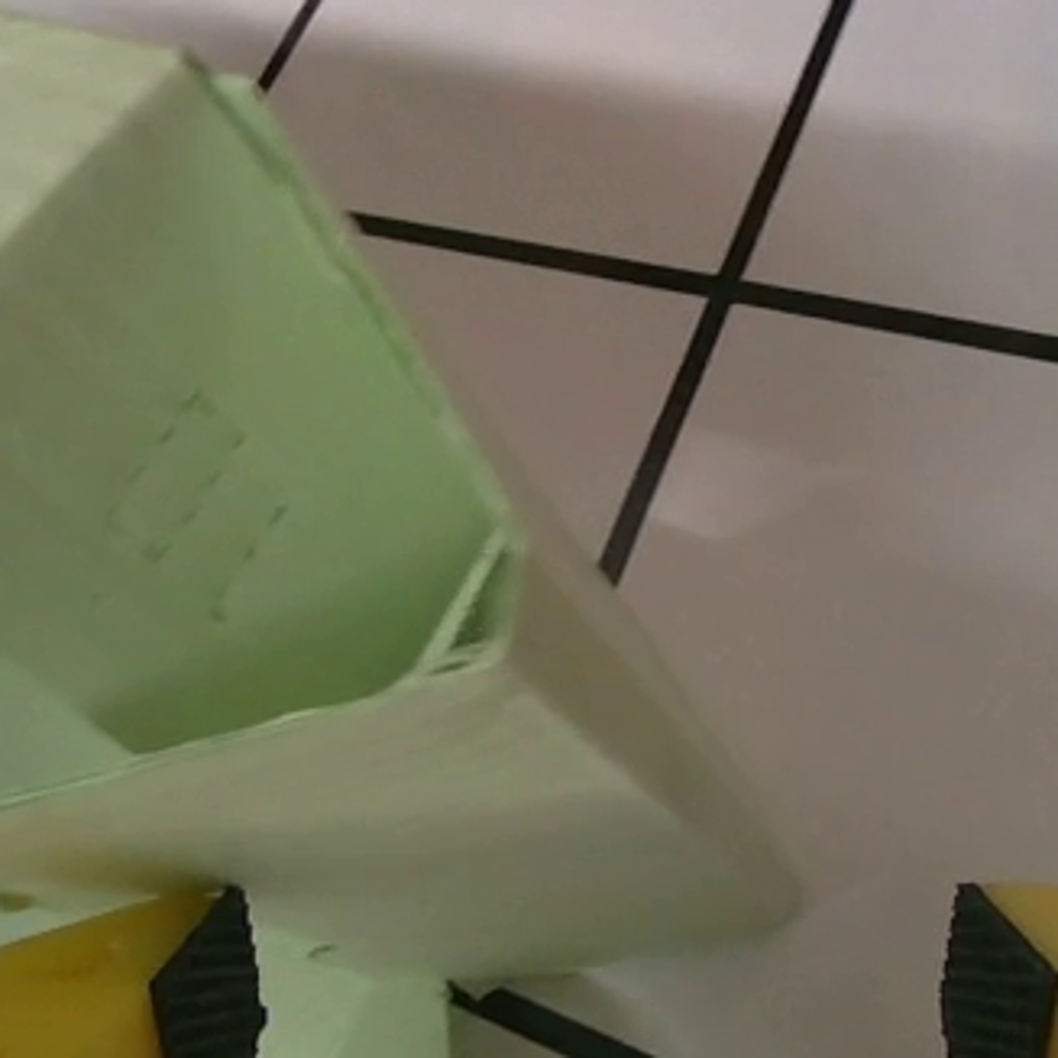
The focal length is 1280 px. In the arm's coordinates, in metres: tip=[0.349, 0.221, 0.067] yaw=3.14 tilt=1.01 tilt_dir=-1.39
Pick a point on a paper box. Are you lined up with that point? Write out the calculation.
Paper box: pixel (160, 587)
Spot straight below the gripper: (742, 1046)
Error right in the picture ~ -0.020 m
Error up in the picture ~ 0.019 m
Picture right, in the arm's axes = (cos(yaw), sin(yaw)) = (cos(3.14), sin(3.14)) = (-1.000, 0.002)
Picture up, in the arm's axes = (-sin(yaw), cos(yaw)) = (-0.002, -1.000)
Move = error right * picture right + error up * picture up = -0.020 * (-1.000, 0.002) + 0.019 * (-0.002, -1.000) = (0.020, -0.019) m
New position = tip + move = (0.349, 0.221) + (0.020, -0.019) = (0.369, 0.202) m
Length of the move = sqrt(0.020**2 + (-0.019)**2) = 0.028 m
Lined up (within 0.02 m)? 0.028 >= 0.02, so no
